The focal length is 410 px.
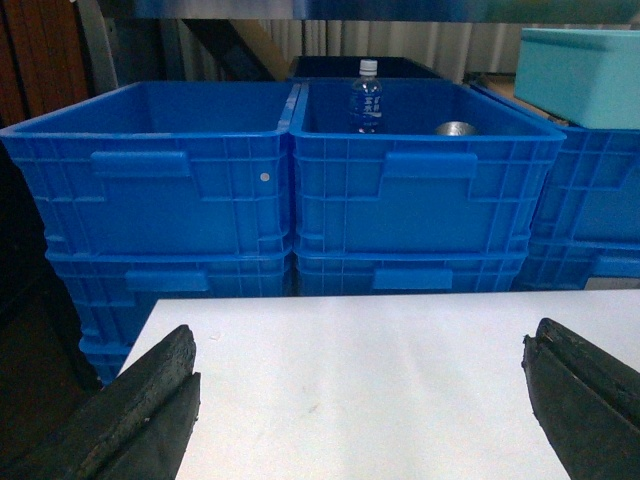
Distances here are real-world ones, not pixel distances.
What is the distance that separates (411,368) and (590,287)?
0.352 m

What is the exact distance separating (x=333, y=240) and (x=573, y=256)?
0.347 metres

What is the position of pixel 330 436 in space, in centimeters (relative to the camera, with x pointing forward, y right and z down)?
(35.6, 0.1, 16.5)

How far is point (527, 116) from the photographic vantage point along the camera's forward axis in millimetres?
540

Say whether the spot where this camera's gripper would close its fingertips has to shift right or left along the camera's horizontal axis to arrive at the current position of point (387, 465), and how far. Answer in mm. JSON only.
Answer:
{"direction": "right", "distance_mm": 40}

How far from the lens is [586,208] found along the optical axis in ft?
1.772

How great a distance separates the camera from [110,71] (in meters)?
0.744

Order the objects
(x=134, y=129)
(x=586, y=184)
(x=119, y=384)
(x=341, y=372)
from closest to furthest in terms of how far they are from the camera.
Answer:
(x=119, y=384) → (x=341, y=372) → (x=586, y=184) → (x=134, y=129)

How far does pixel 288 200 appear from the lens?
1.652ft

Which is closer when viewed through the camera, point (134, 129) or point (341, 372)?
point (341, 372)

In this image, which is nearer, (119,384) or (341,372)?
(119,384)

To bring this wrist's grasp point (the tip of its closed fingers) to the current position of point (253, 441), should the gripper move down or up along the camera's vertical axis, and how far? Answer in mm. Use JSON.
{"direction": "down", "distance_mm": 145}

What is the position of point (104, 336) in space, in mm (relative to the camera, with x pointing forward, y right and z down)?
(581, -324, 126)

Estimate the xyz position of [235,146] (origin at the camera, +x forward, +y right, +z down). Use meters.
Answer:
(0.440, -0.101, -0.112)

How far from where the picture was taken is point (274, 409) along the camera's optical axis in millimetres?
382

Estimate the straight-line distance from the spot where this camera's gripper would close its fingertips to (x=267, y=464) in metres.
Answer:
0.286

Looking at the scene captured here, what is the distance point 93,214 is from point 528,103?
62.7cm

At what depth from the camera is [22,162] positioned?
44.8 centimetres

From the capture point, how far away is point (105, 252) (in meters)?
0.507

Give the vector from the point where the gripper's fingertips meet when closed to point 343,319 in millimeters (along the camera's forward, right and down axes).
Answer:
(393, 9, 63)

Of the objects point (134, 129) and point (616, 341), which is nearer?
point (616, 341)

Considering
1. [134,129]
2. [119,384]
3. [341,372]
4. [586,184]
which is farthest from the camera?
[134,129]

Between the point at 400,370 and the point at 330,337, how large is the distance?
0.088 m

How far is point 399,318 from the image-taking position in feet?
1.628

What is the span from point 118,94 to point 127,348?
16.27 inches

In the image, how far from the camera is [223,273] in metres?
0.524

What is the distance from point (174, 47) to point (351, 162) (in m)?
0.802
